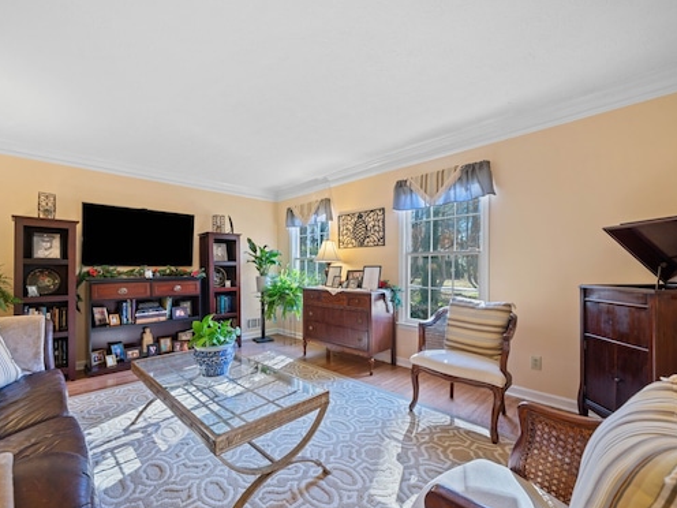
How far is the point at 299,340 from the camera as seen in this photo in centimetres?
473

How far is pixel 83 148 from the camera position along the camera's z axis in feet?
10.3

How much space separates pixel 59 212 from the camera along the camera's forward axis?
3.20m

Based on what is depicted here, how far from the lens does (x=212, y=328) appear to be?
1966mm

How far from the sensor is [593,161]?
8.59 ft

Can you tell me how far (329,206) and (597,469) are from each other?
3.90 metres

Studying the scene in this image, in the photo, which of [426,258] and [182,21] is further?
[426,258]

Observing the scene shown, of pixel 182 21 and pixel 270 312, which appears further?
pixel 270 312

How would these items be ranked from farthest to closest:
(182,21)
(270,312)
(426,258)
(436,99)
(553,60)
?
1. (270,312)
2. (426,258)
3. (436,99)
4. (553,60)
5. (182,21)

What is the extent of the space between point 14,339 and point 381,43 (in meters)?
3.03

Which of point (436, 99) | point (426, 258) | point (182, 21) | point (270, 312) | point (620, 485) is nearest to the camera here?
point (620, 485)

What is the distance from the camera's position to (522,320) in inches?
114

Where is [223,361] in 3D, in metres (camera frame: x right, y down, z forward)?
(-0.79, 0.73, 1.96)

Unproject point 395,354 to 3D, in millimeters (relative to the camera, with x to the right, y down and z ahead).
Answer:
(643, 1207, 3667)

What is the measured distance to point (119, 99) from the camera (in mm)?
2281

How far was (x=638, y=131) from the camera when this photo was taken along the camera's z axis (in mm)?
2472

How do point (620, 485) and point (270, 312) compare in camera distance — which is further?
point (270, 312)

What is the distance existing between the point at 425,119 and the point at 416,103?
0.32 m

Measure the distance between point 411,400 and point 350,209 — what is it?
2.51m

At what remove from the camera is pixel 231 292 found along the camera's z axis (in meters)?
4.37

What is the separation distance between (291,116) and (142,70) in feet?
3.81

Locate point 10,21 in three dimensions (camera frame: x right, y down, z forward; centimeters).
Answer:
(-176, -124, 151)

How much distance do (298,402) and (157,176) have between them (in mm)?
3739
